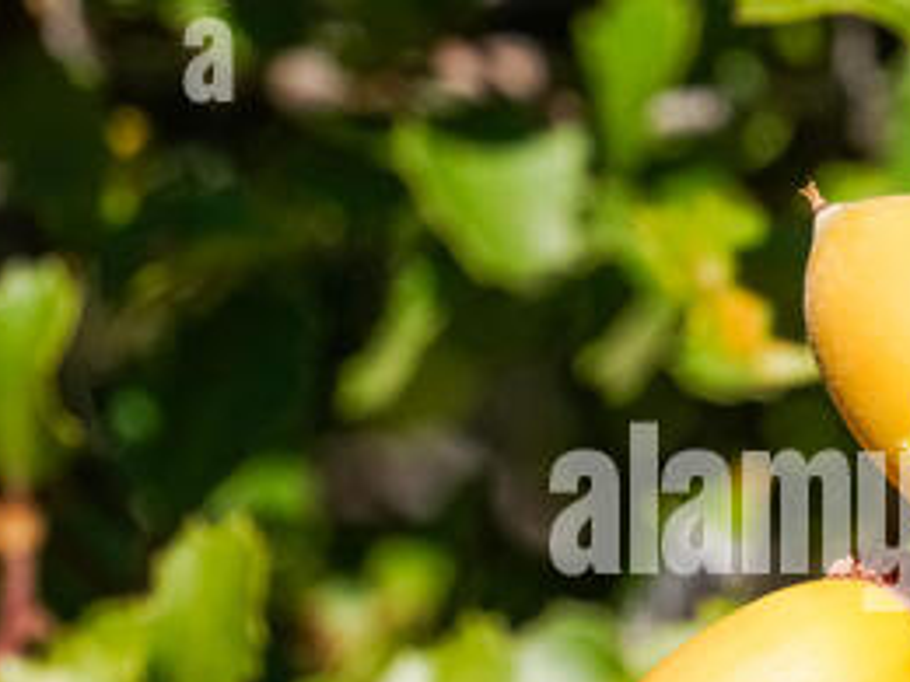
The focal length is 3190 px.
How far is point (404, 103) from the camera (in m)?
0.322
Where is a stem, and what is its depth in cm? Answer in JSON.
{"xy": [15, 578], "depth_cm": 30.1}
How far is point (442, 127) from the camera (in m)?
0.313
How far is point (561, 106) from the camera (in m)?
0.333
